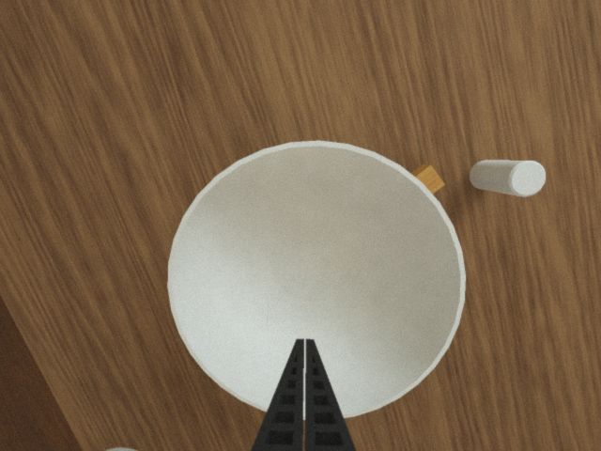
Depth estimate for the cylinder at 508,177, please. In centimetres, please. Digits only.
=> 20.3
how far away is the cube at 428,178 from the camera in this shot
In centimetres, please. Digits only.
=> 24.0
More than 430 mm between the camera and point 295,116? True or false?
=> false
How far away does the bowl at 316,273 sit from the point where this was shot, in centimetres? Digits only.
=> 27.5
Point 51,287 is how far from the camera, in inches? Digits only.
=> 11.6
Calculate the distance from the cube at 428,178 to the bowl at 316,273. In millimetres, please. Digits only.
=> 119
